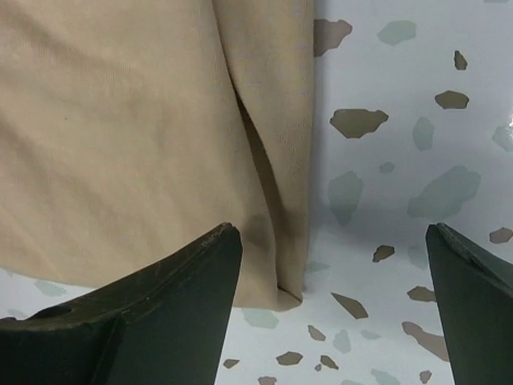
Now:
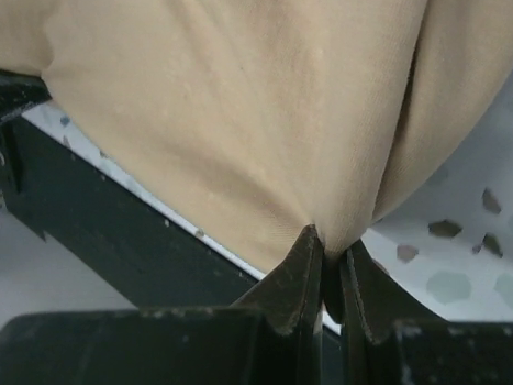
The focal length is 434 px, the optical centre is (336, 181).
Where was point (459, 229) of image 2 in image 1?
[301, 356]
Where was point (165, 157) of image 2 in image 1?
hidden
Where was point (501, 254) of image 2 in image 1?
[337, 367]
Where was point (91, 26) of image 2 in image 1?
out of view
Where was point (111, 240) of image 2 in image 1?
out of view
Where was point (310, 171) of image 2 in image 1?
hidden
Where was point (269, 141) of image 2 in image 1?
hidden
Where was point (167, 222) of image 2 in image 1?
out of view
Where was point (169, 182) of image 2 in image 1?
out of view
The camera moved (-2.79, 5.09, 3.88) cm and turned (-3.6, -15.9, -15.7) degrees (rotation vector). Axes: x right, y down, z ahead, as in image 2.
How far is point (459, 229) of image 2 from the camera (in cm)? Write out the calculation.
In image 1: (301, 356)
Lens distortion: small
Corrected for the turn = (301, 356) rotated by (3.6, 15.9, 15.7) degrees = (379, 326)
Disparity in y = 326 − 229 = 97 px
Pixels from centre = 326 − 181 = 145 px
Depth = (focal length × move down − pixels from centre × move ahead) / disparity = (434 × 5.09 − 145 × 3.88) / 97 = (2209.06 − 562.6) / 97 = 1646.46 / 97 = 17.0 cm
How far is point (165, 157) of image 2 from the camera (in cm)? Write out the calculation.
In image 1: hidden, so can't triangulate
Depth ≈ 19.8 cm
